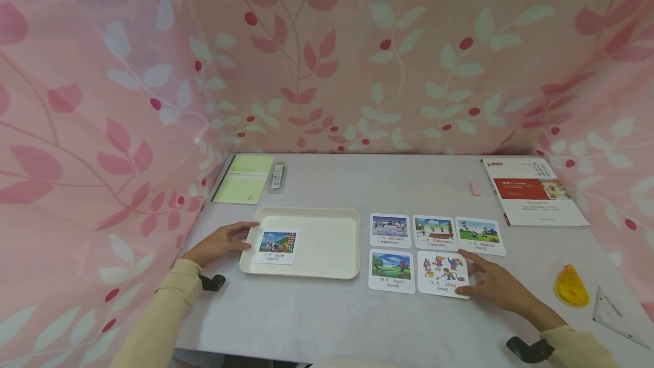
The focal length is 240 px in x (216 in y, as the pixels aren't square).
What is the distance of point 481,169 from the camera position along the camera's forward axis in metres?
0.696

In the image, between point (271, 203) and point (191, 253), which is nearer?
point (191, 253)

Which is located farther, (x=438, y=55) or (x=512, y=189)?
(x=512, y=189)

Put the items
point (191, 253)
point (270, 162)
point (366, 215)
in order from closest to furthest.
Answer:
1. point (191, 253)
2. point (366, 215)
3. point (270, 162)

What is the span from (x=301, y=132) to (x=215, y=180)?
318mm

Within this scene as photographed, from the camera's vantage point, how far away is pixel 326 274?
1.735ft

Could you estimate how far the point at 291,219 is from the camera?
63.6 cm

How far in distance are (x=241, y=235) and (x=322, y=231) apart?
0.206 meters

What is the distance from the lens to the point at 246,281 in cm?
54.1

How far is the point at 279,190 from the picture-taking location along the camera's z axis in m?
0.704

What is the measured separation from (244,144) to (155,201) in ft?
1.192

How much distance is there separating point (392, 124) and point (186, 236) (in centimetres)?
65.1

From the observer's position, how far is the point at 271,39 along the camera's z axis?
49.7 cm

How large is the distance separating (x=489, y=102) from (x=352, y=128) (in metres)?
0.348

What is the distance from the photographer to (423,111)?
632 millimetres

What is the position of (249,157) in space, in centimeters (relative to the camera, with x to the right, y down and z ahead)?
(-26.7, -10.0, 80.1)

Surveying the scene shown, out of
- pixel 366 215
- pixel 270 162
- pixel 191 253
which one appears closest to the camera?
pixel 191 253

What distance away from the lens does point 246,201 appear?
2.255 ft

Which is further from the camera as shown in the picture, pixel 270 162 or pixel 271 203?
pixel 270 162

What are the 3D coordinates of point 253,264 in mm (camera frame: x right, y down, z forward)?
(-179, 209, 564)

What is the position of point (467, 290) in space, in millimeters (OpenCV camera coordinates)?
(274, 234, 472)

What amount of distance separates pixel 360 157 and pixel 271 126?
12.10 inches

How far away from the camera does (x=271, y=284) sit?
0.532 metres
